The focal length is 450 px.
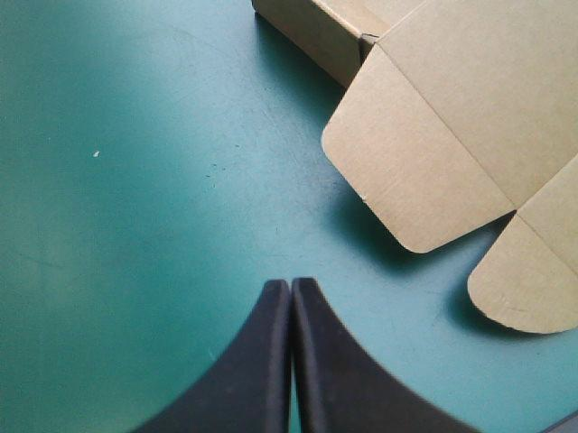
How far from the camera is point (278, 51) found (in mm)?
497

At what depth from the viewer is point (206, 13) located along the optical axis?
0.53 meters

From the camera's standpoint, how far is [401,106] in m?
0.35

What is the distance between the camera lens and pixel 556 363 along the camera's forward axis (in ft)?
1.15

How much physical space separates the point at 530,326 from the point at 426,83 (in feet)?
0.67

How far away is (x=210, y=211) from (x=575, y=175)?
11.89 inches

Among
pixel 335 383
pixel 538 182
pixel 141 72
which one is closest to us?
pixel 335 383

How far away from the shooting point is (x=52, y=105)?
0.48m

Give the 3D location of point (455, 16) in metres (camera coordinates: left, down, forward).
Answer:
(-0.133, -0.139, 0.353)

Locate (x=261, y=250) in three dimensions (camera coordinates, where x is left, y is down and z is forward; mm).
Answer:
(22, 51, 402)

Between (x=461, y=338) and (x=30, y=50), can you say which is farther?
(x=30, y=50)

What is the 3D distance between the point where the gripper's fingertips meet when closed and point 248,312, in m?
0.27

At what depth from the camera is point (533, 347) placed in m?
0.35

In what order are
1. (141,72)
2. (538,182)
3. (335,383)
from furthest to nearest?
1. (141,72)
2. (538,182)
3. (335,383)

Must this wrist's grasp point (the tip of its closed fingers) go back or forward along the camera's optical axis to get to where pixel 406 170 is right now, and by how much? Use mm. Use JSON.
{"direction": "forward", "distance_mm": 231}

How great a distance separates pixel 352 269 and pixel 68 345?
249mm

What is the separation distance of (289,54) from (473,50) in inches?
8.13

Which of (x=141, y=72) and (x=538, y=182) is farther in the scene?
(x=141, y=72)

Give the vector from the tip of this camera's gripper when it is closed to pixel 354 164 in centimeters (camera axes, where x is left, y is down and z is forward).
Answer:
(-5.4, -5.5, 23.6)

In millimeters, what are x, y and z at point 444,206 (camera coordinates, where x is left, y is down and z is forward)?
(-124, 9, 348)

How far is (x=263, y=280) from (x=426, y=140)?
0.18 metres

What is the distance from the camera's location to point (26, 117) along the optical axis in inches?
18.94

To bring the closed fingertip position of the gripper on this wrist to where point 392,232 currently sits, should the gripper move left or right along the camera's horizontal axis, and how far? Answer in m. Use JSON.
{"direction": "right", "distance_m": 0.082}

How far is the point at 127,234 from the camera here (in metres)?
0.42

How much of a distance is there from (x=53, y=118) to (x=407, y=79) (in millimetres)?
364

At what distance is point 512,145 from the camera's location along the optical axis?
34.6 cm

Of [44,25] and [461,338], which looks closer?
[461,338]
